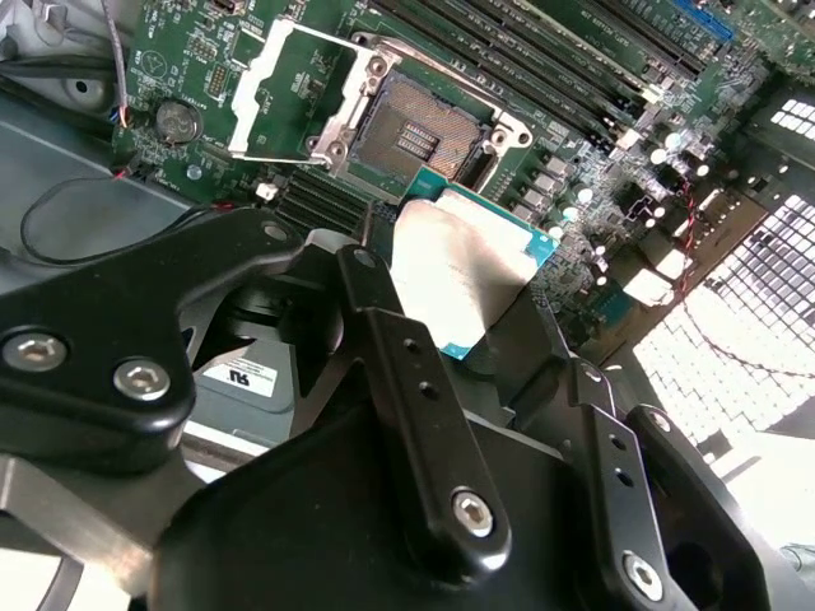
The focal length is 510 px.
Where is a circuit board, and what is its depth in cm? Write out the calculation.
Location: (541, 105)
Opposite edges: (116, 156), (712, 156)
Span in pixels = 712 − 116 = 596 px
Real span ≈ 31.7 cm
Depth = focal length × real span ÷ span in pixels = 510 × 31.7 ÷ 596 = 27.1 cm
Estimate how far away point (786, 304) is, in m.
0.222
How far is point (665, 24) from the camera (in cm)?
23.1
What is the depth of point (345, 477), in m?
0.068
